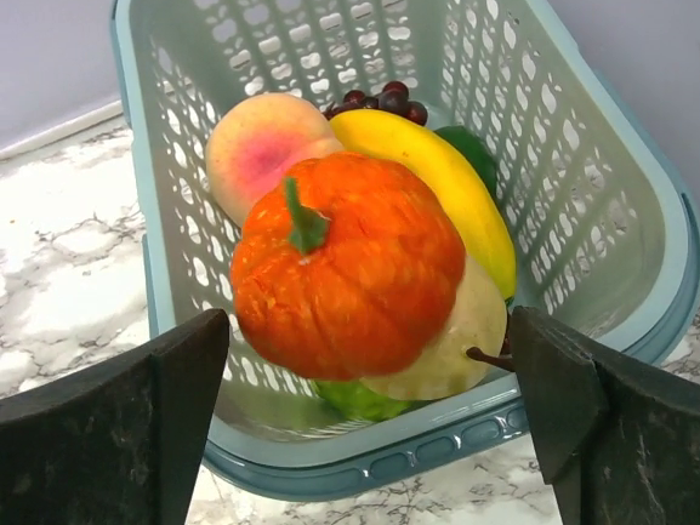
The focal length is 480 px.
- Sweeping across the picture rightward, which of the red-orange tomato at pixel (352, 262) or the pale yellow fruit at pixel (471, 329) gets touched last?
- the pale yellow fruit
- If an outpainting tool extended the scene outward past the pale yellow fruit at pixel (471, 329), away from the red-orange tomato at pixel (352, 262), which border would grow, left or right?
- right
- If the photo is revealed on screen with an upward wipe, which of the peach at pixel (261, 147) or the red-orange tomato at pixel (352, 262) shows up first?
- the red-orange tomato
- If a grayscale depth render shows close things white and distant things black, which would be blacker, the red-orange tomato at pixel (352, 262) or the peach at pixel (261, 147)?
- the peach
